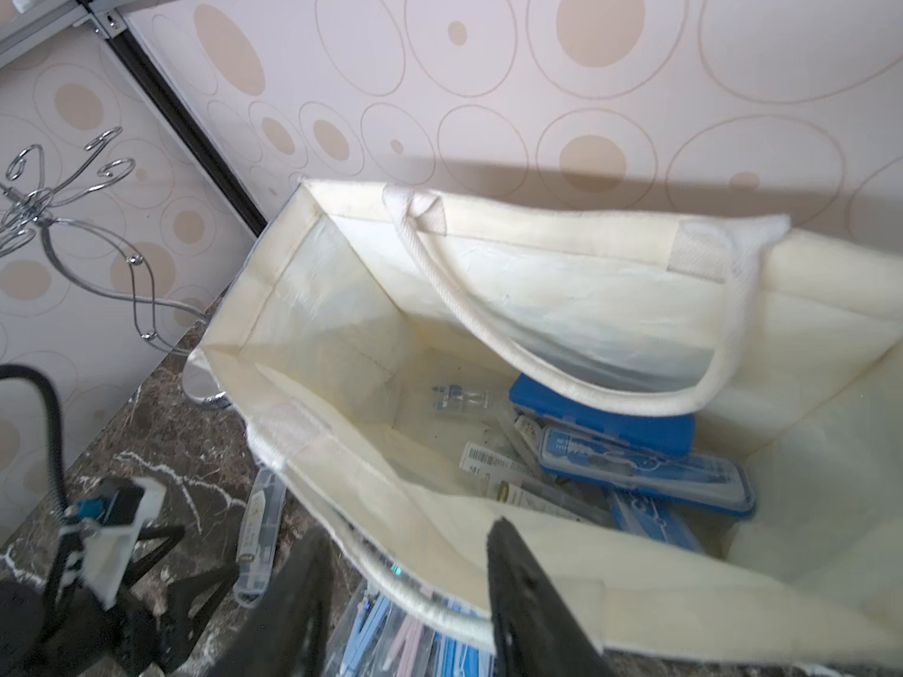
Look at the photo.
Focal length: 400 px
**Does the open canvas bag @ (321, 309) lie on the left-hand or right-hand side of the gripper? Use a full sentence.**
From the hand's current position, the open canvas bag @ (321, 309) is to the left.

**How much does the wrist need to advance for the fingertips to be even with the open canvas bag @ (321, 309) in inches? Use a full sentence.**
Along the tool axis, the open canvas bag @ (321, 309) sits beyond the tool tip by 9.8 inches.

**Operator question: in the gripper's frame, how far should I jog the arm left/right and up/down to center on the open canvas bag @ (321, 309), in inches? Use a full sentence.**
To line the gripper up with the open canvas bag @ (321, 309) in its own frame, it should move 3.0 inches to the left and 2.4 inches down.

